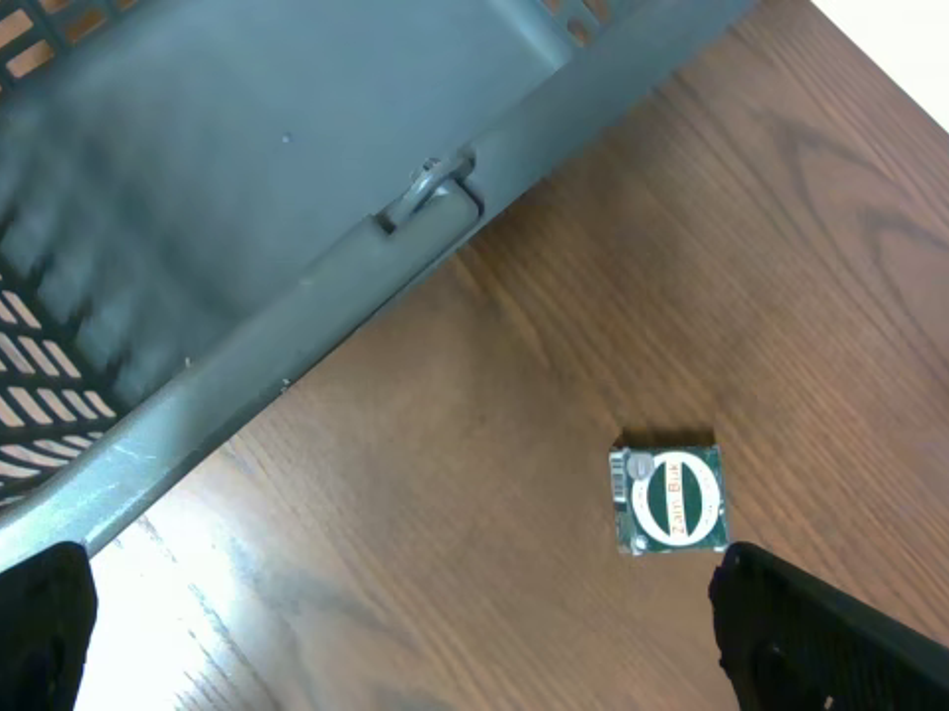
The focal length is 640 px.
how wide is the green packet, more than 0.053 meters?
Yes

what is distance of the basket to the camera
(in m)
0.395 meters

